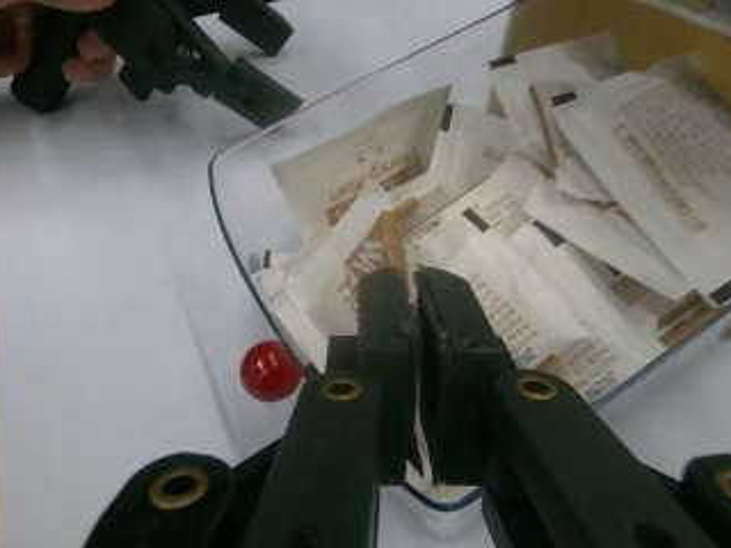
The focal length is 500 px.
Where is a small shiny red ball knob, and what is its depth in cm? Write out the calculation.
Location: (268, 371)
Edges: (251, 347), (285, 398)
Size in the image = √((285 − 251)² + (398 − 347)²) = 61 px
Real size ≈ 1.7 cm
Depth = focal length × real size / size in the image = 500 × 1.7 / 61 = 13.9 cm
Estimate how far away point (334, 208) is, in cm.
18.4
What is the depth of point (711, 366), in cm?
17.6
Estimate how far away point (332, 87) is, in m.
0.288
